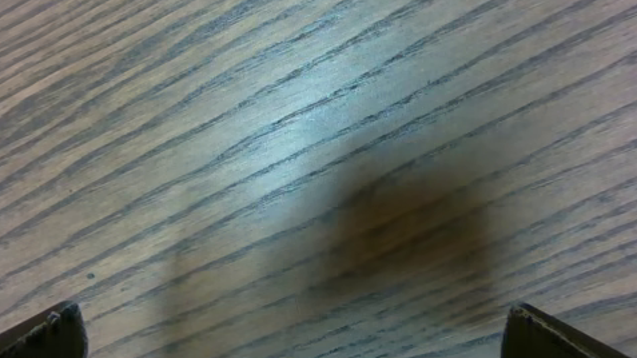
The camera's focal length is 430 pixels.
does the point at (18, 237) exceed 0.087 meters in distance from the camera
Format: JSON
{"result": true}
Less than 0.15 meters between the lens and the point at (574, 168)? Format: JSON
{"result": true}
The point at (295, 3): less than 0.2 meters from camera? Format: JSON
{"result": true}
